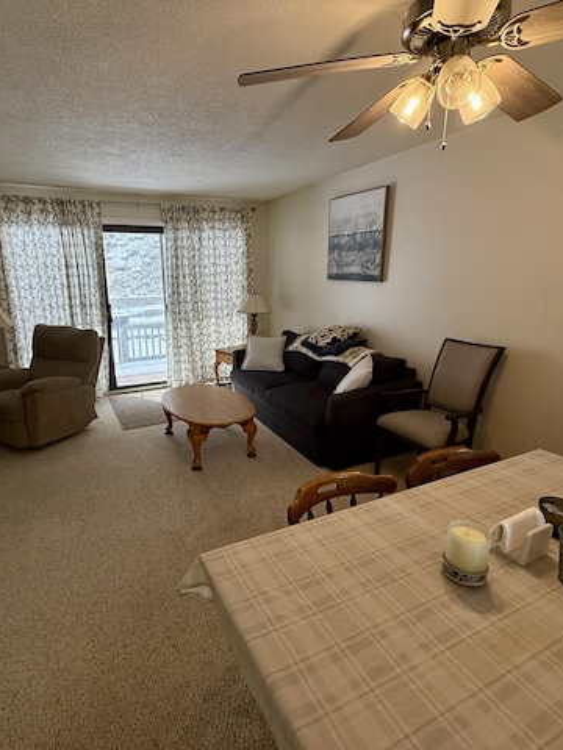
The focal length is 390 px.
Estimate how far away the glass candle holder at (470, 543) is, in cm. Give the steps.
Endpoints: (467, 520), (467, 572)
Physical size ≈ 11.4 cm
Size in pixels = 572 − 520 = 52 px
Depth = focal length × physical size ÷ size in pixels = 390 × 11.4 ÷ 52 = 85.5 cm
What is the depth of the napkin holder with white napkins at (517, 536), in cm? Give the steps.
Endpoints: (497, 550), (551, 524)
Physical size ≈ 14.5 cm
Size in pixels = √((551 − 497)² + (550 − 524)²) = 60 px
Depth = focal length × physical size ÷ size in pixels = 390 × 14.5 ÷ 60 = 94.2 cm
